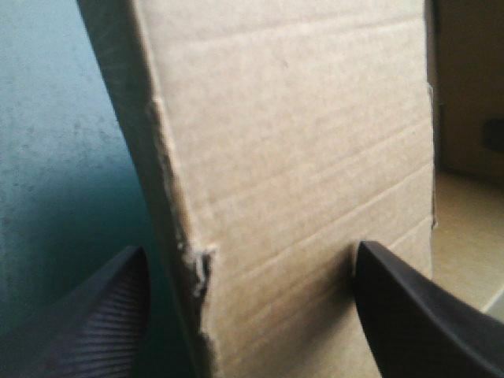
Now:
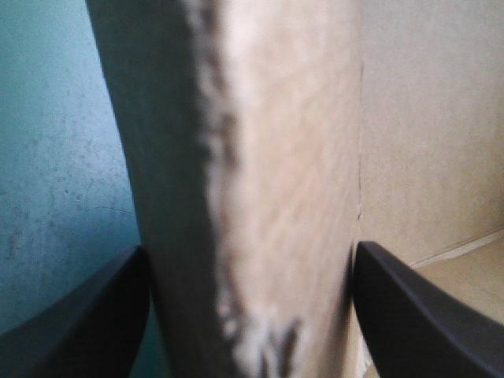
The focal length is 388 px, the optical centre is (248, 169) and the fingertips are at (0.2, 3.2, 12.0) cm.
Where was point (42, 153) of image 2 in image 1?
out of view
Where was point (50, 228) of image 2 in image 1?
[6, 226]
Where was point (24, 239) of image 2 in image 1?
out of view
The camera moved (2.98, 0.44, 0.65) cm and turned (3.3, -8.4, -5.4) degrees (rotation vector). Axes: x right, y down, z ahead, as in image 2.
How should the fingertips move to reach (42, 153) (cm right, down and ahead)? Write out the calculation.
Same point in image 1: out of view, so can't triangulate
Depth ≈ 31.0 cm
Right of the camera ≈ -16.2 cm
Down from the camera ≈ -1.2 cm
From the fingertips = (right, down, depth) - fingertips = (-16.2, -1.2, 31.0) - (0.2, 3.2, 12.0) = (-16.4, -4.4, 19.0) cm
Between the fingers? no
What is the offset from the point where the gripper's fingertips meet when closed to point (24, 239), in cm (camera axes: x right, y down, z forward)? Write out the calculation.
Same point in image 1: out of view, so can't triangulate
Depth ≈ 29.0 cm
Right of the camera = (x - centre x) · depth / focal length = (24 - 248) · 29.0 / 388 = -16.7 cm
Down from the camera = (y - centre y) · depth / focal length = (239 - 169) · 29.0 / 388 = 5.2 cm
From the fingertips = (right, down, depth) - fingertips = (-16.7, 5.2, 29.0) - (0.2, 3.2, 12.0) = (-16.9, 2.0, 17.0) cm
Between the fingers? no
